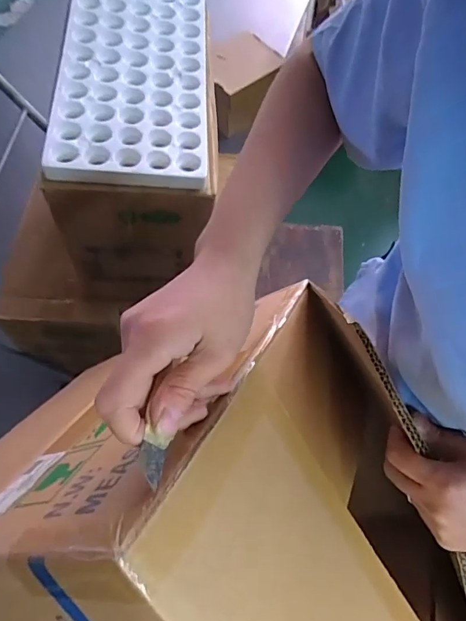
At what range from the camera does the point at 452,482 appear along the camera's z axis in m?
0.294

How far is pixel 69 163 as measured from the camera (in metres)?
0.616

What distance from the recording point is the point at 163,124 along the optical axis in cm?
68.8

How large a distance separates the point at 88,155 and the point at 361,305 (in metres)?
0.434

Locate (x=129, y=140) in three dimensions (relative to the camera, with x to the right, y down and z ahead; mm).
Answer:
(-152, -250, 657)

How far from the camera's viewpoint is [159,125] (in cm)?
68.3

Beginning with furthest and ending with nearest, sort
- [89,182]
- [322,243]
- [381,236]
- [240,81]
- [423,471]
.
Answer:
[240,81] → [381,236] → [322,243] → [89,182] → [423,471]

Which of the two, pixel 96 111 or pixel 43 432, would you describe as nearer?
pixel 43 432

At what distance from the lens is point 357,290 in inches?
18.81

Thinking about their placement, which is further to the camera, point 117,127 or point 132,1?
point 132,1

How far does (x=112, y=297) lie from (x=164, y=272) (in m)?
0.148

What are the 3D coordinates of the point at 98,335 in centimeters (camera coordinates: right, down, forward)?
(-28.3, 5.2, 93.4)

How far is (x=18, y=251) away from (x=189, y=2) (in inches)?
24.39

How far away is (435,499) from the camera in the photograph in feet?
0.977

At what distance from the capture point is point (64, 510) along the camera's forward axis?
26.1 centimetres

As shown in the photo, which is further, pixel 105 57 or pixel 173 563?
pixel 105 57

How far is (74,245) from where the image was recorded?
732 millimetres

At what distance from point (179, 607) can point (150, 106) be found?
26.75 inches

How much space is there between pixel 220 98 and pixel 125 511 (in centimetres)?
171.0

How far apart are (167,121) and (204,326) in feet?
1.799

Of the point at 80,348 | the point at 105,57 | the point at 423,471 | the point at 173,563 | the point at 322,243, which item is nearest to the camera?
the point at 173,563

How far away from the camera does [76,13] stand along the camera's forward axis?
2.544ft

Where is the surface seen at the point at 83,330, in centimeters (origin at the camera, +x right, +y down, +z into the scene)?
(-30.9, 4.1, 91.9)
